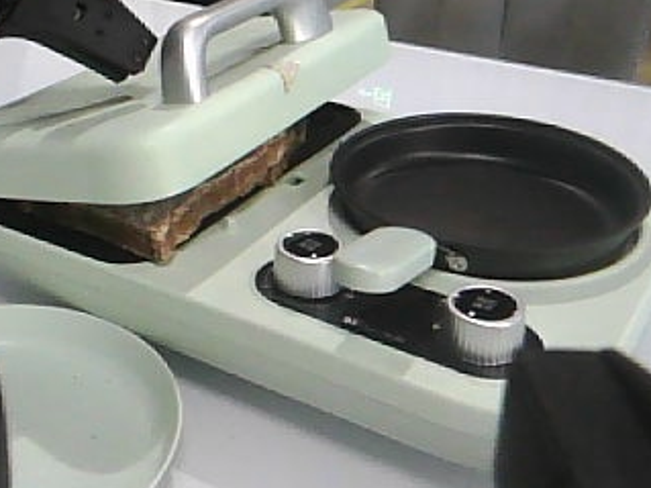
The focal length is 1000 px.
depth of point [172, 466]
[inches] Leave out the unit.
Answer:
17.5
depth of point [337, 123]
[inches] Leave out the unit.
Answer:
25.3
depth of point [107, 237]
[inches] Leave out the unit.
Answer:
19.3
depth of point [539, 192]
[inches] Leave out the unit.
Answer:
22.5
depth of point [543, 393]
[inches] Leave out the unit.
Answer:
3.7
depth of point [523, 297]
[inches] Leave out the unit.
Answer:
18.5
